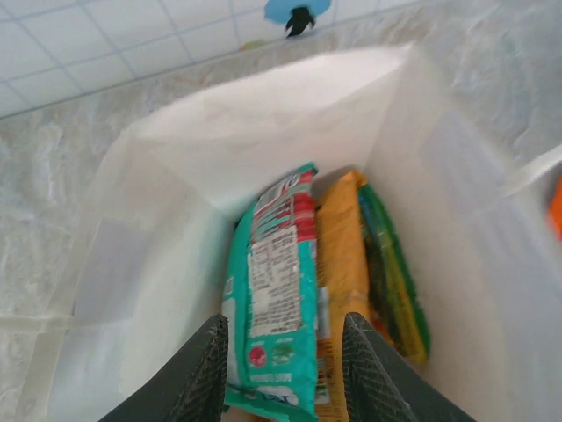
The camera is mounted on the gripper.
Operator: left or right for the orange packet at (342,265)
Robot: right
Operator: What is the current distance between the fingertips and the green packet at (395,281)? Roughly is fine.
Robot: approx. 161 mm
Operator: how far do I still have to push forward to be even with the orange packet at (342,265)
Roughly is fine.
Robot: approx. 97 mm
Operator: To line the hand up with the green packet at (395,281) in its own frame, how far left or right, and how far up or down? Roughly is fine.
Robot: right: 78 mm, down: 77 mm
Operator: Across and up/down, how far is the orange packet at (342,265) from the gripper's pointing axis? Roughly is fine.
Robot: right: 35 mm, down: 48 mm
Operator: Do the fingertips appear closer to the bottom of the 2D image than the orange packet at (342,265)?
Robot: yes
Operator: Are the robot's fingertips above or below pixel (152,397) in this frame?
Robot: above
